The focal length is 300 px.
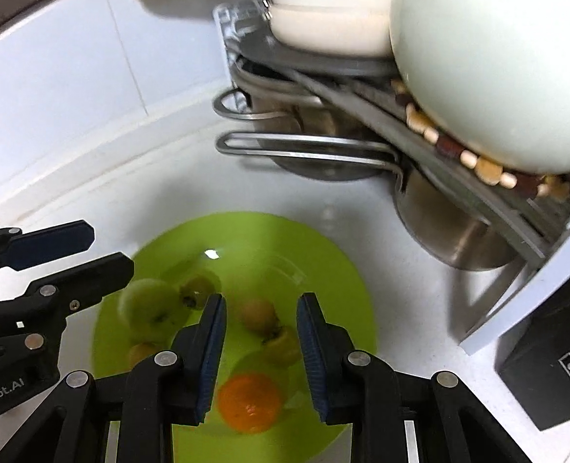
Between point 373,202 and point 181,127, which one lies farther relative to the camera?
point 181,127

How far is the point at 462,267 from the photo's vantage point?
0.238 meters

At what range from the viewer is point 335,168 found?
0.299 metres

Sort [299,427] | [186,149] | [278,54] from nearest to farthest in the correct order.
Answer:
1. [299,427]
2. [278,54]
3. [186,149]

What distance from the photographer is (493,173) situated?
13.0cm

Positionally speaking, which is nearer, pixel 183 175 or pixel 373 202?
pixel 373 202

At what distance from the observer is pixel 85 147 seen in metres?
0.328

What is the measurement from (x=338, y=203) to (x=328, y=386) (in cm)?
24.2

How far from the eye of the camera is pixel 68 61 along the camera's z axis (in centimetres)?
24.7

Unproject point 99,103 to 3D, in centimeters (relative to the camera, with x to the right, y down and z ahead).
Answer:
(-23.8, -16.5, 31.0)

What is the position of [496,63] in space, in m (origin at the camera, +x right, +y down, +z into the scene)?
(0.090, -0.067, 0.087)

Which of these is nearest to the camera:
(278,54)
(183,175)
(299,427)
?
(299,427)

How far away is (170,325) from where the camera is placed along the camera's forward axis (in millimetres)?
199

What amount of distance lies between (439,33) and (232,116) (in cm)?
18.8

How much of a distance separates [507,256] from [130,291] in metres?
0.311

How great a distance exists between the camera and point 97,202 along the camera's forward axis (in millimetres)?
328

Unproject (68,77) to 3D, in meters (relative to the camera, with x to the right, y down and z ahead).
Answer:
(-0.261, -0.187, 0.261)

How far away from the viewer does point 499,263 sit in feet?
0.735

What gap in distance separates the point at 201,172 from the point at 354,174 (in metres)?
0.177

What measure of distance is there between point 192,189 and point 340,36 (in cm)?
22.4

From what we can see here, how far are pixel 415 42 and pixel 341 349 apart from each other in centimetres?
14.2

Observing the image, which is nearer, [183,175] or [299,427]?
[299,427]

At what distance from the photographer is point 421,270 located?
0.807 ft
